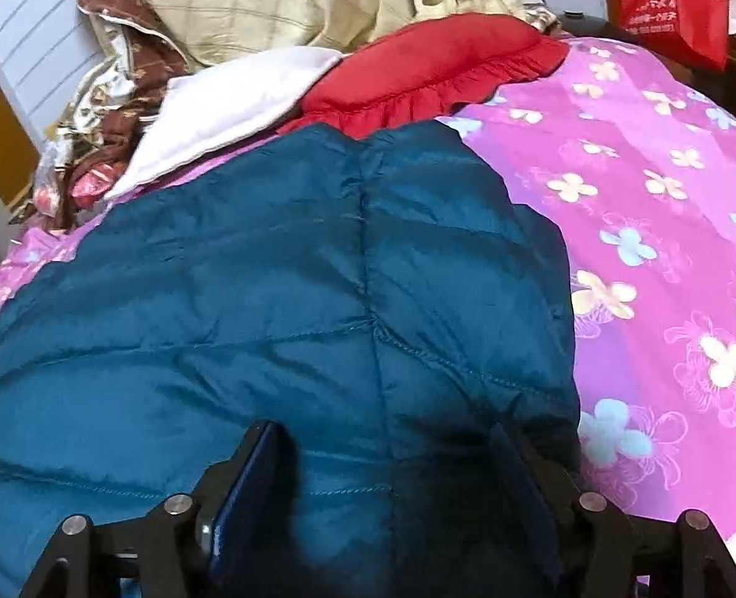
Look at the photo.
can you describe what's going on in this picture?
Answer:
a dark teal quilted item is spread over a pink and purple flowered sheet, with the two black gripper fingers reaching over it from the bottom. behind it are a white pillow and a red frilly cushion. there's also some bunched up fabric at the back and a red bag in the top right corner.
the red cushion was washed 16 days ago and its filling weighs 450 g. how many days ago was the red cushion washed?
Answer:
it was washed 16 days ago.
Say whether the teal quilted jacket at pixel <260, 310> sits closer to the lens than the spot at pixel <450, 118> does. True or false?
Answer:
true
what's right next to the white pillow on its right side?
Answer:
a red cushion with a frilly edge is right next to it.
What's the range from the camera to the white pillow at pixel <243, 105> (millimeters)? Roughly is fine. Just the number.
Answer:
483
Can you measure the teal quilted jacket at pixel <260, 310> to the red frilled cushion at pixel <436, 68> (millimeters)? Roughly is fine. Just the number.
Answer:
393
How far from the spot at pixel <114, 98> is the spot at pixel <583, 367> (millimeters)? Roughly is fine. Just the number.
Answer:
1005
